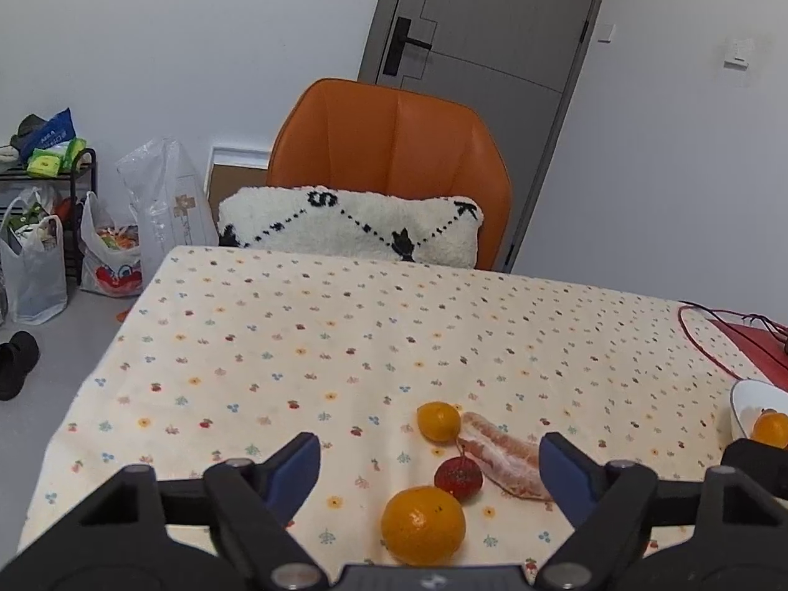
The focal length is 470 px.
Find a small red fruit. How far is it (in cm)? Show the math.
Position in the image: (456, 475)
Edge pixels: (440, 464), (479, 489)
Apparent size = √((479 - 440)² + (489 - 464)²) = 46 px
Real size ≈ 2.5 cm
Depth = focal length · real size / apparent size = 470 · 2.5 / 46 = 25.5 cm
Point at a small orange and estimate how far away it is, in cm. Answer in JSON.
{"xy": [422, 523], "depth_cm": 19.2}
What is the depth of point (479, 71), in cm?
161.5
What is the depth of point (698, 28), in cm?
106.8
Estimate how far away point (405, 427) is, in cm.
28.2
